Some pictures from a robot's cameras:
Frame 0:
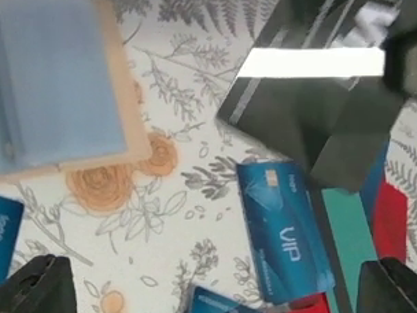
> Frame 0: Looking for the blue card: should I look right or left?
right
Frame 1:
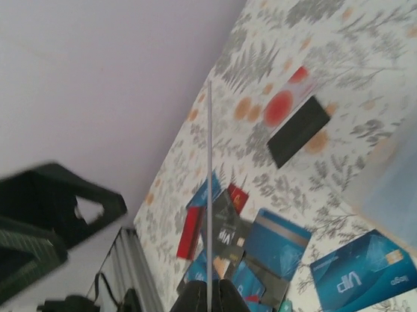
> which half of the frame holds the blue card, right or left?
right
